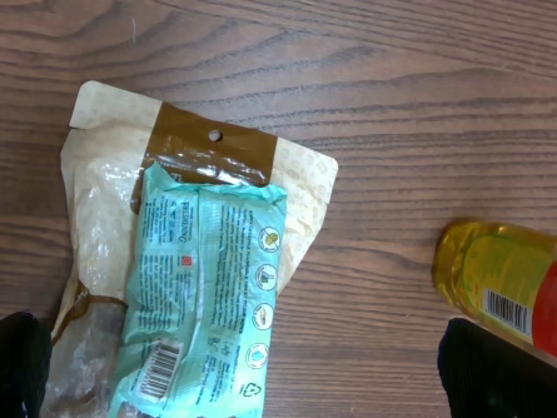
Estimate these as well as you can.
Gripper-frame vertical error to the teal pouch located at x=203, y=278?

53 millimeters down

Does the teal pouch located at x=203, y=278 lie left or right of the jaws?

left

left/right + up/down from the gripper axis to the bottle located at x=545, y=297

153 millimeters right, then 62 millimeters down

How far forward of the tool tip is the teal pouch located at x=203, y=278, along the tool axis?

about 91 millimeters

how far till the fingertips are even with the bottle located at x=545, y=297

about 87 millimeters

